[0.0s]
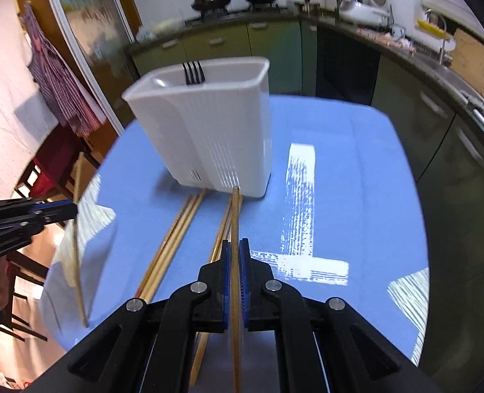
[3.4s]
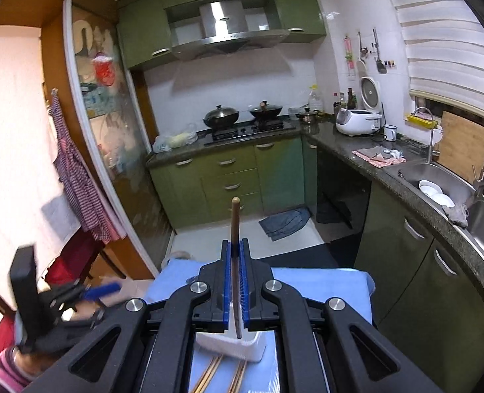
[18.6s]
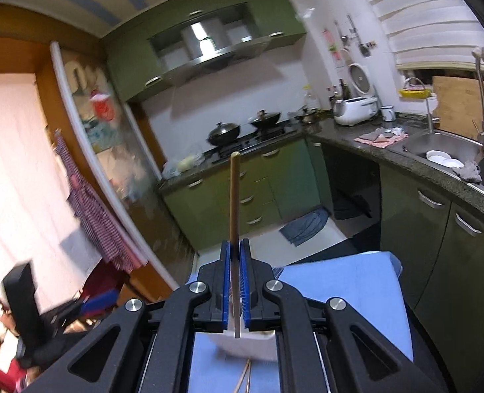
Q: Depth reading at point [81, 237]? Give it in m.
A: 0.937 m
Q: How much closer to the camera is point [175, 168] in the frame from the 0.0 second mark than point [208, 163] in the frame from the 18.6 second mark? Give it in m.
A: 1.427 m
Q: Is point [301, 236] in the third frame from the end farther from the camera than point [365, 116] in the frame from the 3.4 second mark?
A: no
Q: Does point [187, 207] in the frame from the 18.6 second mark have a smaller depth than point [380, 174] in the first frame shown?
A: no
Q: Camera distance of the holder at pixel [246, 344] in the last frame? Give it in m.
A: 0.261 m
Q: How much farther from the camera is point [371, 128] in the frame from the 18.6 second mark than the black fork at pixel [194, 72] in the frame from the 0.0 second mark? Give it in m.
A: 0.794 m
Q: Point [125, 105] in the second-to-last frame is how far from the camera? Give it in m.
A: 1.305 m
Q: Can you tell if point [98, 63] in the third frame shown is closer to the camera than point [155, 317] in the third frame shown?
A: no
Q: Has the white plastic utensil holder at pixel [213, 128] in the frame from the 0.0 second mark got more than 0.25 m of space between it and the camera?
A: no
